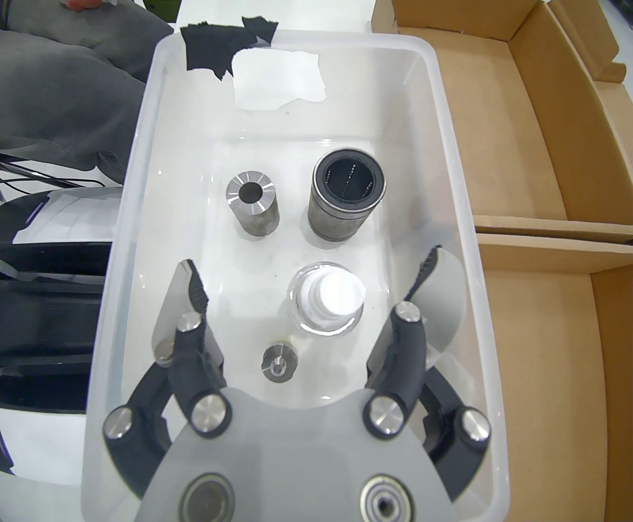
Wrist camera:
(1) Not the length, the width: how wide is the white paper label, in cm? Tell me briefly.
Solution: The white paper label has a width of 4.5 cm.
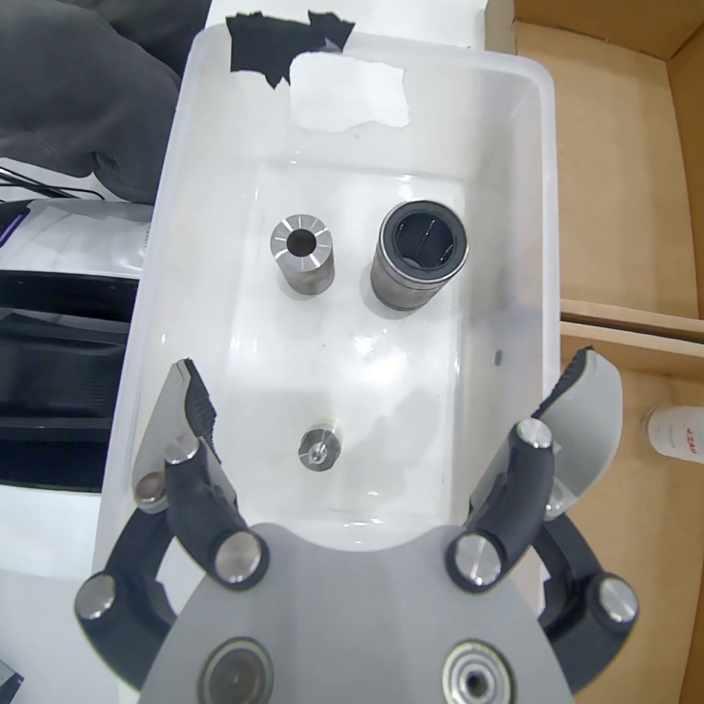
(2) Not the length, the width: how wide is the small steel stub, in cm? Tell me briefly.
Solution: The small steel stub has a width of 2.4 cm.
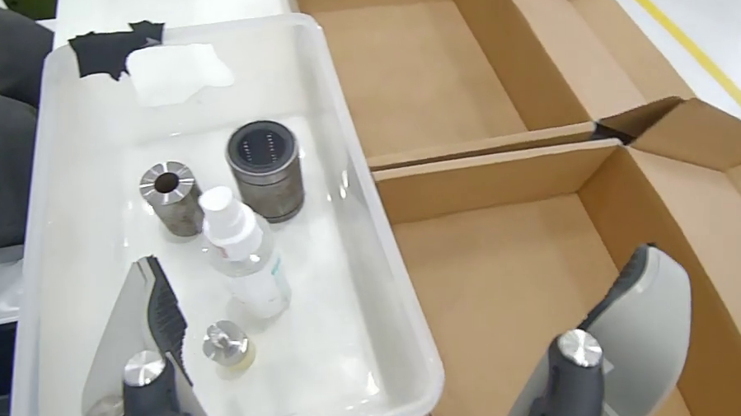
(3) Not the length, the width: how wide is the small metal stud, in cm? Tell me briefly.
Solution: The small metal stud has a width of 2.8 cm.
